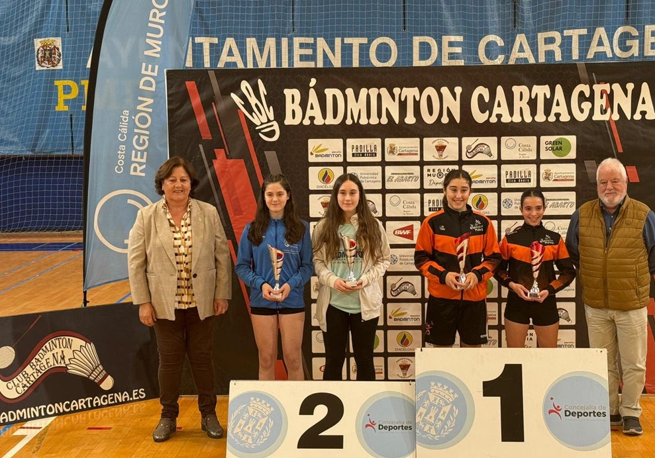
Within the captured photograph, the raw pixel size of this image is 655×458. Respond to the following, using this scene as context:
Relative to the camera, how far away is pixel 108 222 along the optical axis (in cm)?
580

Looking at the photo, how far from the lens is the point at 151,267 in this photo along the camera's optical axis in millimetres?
4709

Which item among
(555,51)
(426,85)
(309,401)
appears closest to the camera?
(309,401)

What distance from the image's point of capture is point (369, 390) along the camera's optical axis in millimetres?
4412

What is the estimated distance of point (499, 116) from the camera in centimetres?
539

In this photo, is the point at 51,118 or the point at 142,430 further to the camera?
the point at 51,118

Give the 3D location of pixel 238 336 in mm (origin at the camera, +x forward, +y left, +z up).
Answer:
(5659, 677, -816)

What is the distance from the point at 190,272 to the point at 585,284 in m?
2.54

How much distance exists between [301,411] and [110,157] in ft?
8.71

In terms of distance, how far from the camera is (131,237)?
4.75 m

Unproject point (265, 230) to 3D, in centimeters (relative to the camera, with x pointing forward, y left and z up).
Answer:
(485, 40, -1)

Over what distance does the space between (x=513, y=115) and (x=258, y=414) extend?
280cm

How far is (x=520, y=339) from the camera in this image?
16.2 feet

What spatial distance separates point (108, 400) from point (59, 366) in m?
0.43

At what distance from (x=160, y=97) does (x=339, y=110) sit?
149 centimetres

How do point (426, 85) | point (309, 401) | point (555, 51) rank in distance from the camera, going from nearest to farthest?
point (309, 401)
point (426, 85)
point (555, 51)

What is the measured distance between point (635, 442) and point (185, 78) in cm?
397

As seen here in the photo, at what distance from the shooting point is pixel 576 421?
166 inches

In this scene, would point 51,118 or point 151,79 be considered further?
point 51,118

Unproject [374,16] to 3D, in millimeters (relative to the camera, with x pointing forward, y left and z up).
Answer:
(12325, -789, 3575)

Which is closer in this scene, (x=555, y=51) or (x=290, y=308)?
(x=290, y=308)

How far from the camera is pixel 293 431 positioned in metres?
4.38

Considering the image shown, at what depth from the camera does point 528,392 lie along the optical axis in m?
4.28
